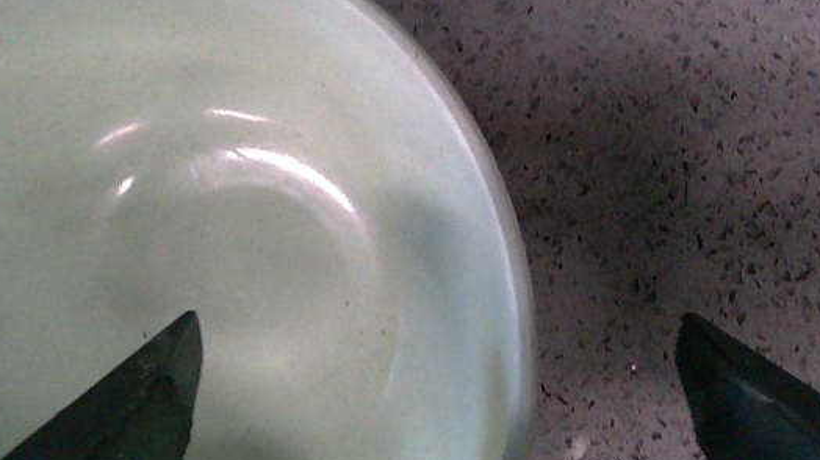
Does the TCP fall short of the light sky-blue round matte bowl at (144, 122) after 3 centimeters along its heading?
Yes.

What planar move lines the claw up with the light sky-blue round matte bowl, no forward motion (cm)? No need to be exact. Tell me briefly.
Roughly 6 centimeters left and 1 centimeter up.

